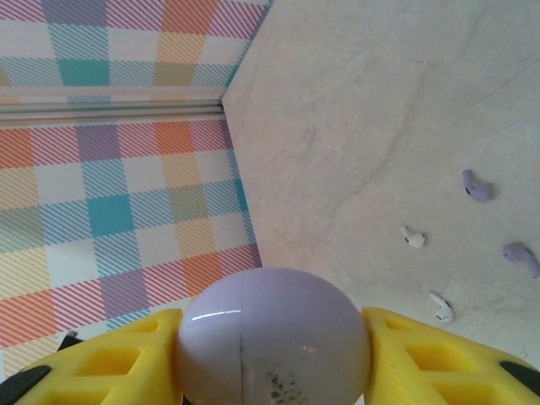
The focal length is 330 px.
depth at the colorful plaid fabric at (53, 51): 584mm
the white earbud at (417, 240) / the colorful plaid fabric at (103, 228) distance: 635mm
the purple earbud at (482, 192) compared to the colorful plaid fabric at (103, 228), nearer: the purple earbud
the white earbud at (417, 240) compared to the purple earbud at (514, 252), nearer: the purple earbud
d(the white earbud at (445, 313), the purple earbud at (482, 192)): 135mm
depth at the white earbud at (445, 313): 340mm
